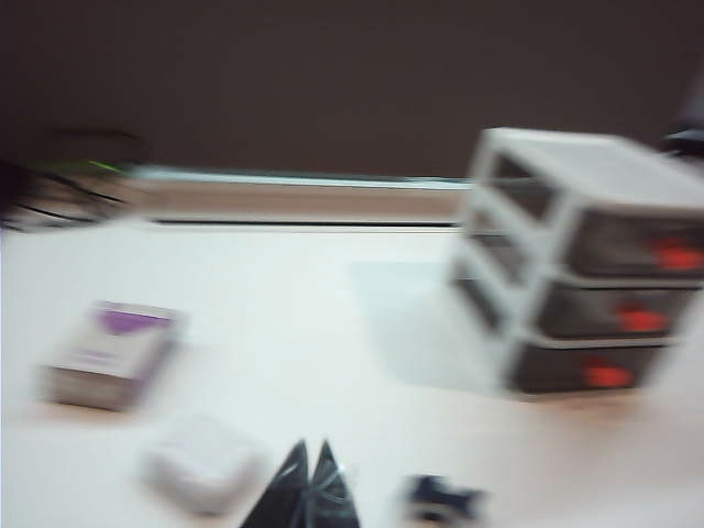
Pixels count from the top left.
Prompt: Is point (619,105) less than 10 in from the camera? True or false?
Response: false

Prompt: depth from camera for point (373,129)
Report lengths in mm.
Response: 675

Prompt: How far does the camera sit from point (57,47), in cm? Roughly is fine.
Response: 55

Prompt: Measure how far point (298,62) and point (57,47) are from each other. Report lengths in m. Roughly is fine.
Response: 0.26

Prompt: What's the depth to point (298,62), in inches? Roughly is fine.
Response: 24

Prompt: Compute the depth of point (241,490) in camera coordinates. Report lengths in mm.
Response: 272

